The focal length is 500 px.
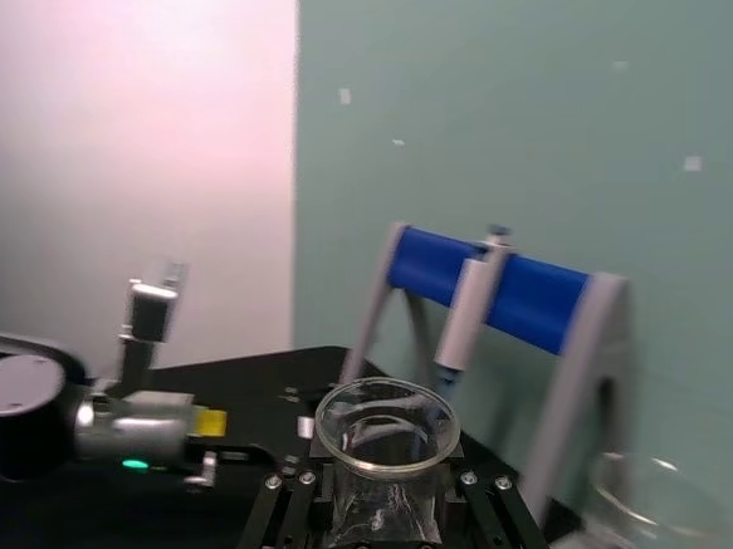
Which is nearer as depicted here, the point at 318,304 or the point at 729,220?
the point at 729,220

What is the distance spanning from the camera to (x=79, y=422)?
35.0 centimetres

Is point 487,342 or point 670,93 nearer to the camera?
point 670,93

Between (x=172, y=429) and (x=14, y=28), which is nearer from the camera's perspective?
(x=172, y=429)

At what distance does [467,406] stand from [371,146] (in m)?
0.434

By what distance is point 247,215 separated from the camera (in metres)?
1.057

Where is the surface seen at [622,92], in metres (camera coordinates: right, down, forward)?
(0.229, -0.163, 0.444)

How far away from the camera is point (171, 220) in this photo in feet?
3.262

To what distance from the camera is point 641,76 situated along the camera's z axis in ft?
1.407

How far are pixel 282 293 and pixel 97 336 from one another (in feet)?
1.282

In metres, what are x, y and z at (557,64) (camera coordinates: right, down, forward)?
(0.193, -0.212, 0.501)

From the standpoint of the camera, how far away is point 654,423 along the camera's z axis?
1.435 ft

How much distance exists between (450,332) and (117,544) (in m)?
0.350

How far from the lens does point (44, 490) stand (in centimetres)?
48.4

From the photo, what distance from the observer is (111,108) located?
90.0 centimetres

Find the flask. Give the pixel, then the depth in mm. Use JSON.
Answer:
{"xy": [386, 425], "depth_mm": 167}

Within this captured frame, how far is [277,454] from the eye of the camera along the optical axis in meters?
0.376

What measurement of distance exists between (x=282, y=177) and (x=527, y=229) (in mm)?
652
